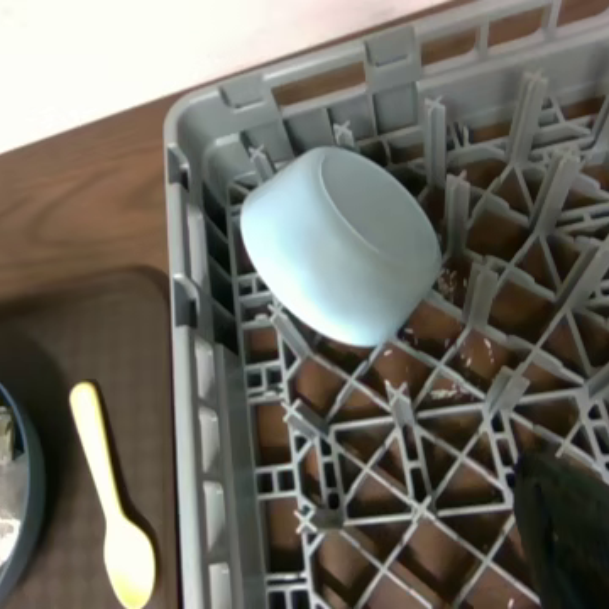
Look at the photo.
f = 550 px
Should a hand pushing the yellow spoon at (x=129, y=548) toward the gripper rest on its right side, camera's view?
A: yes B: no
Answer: B
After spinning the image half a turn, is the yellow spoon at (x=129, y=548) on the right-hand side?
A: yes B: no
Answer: A
